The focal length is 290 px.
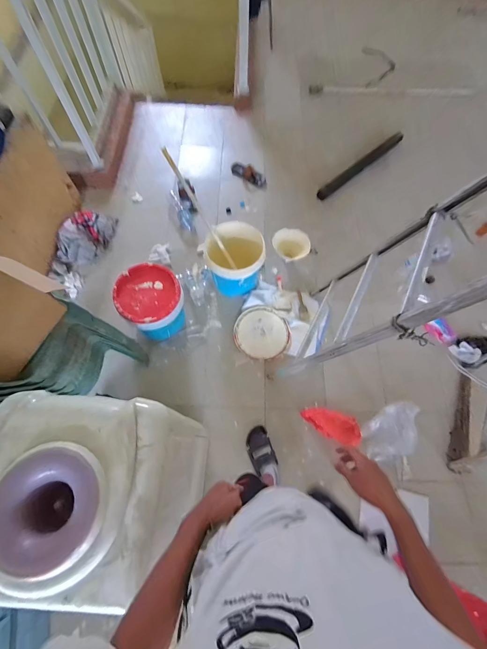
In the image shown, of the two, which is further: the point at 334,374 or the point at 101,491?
the point at 334,374

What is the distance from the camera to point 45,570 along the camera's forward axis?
40.0 centimetres

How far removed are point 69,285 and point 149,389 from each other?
0.74 meters

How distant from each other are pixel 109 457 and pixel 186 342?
1014 millimetres

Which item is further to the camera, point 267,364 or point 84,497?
point 267,364

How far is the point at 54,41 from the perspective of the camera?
135.0 cm

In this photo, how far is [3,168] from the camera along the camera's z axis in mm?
1214

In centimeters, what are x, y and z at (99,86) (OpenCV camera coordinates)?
(-87.2, -144.2, 175.8)

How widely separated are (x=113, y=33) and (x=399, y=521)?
283.3 centimetres

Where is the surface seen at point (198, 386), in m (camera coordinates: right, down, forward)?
(-0.223, 0.303, 1.430)

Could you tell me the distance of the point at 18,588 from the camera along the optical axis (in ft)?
1.30

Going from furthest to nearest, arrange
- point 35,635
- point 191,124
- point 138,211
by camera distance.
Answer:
1. point 191,124
2. point 138,211
3. point 35,635

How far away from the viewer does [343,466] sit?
21.01 inches

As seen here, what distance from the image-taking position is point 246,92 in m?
2.00

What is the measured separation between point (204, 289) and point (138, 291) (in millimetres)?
397

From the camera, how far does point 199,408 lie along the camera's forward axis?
55.01 inches

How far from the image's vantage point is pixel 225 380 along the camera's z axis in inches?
57.00

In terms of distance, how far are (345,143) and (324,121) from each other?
29.7 centimetres

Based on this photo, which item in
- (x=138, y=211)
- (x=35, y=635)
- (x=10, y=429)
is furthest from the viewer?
(x=138, y=211)

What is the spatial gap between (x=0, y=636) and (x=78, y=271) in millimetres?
1425

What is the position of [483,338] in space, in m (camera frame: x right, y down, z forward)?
(1.233, 0.074, 1.494)

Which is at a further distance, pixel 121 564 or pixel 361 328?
pixel 361 328

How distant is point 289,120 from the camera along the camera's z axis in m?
2.11
